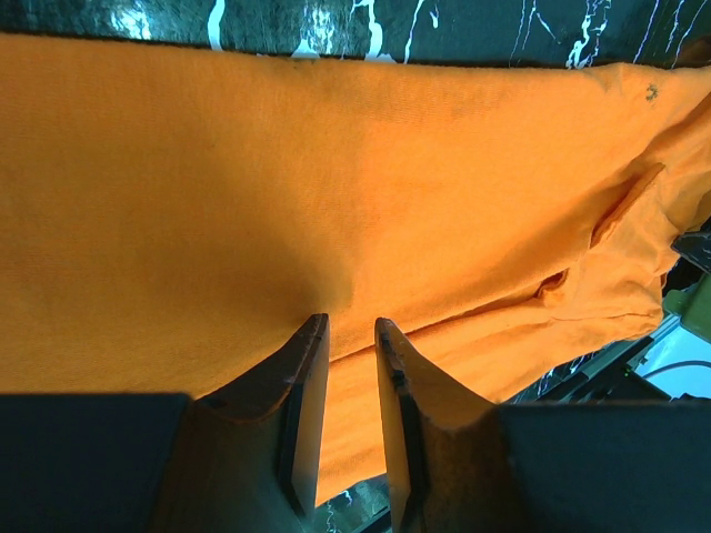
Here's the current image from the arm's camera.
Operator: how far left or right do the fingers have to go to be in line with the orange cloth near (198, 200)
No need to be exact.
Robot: 4 centimeters to the left
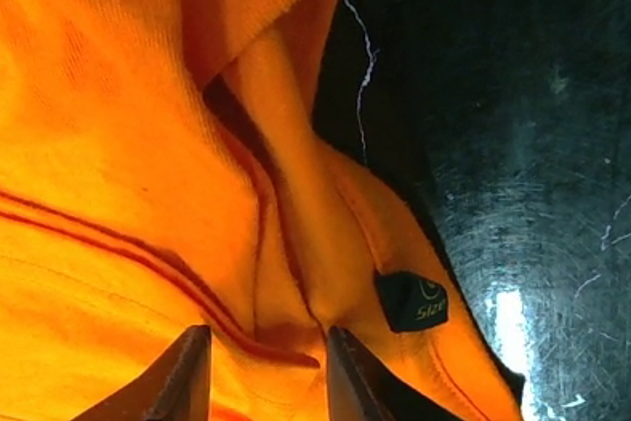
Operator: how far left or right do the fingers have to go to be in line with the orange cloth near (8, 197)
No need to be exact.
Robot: 6 centimeters to the left
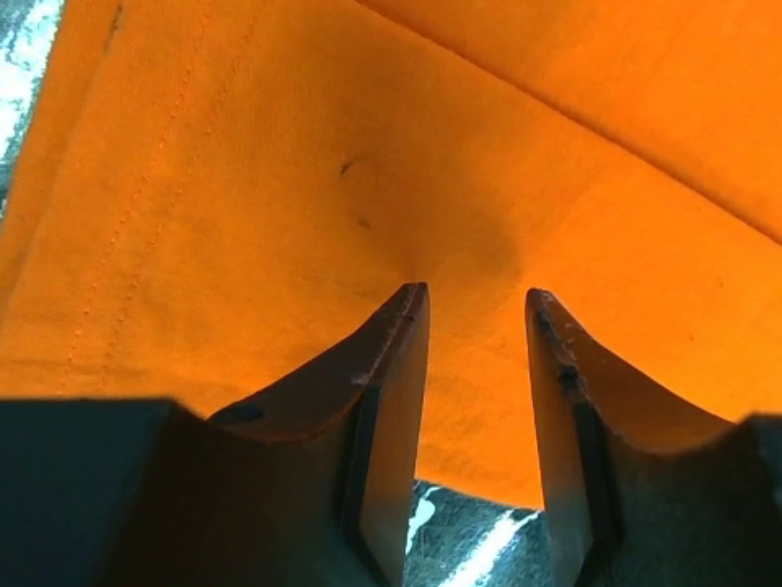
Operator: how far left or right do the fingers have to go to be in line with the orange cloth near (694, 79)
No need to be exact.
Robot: 5 centimeters to the right
